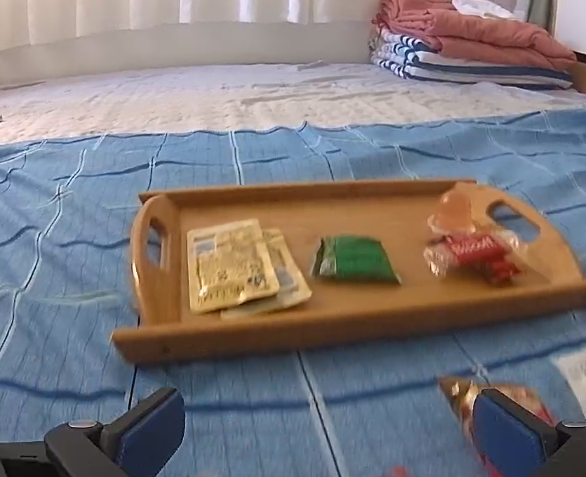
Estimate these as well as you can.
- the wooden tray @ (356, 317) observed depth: 32.6 centimetres
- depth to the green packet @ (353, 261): 39.6 centimetres
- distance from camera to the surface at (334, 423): 26.8 centimetres
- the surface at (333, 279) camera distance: 39.8 centimetres
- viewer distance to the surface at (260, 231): 44.5 centimetres
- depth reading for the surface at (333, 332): 32.6 centimetres
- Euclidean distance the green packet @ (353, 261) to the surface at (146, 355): 17.1 centimetres
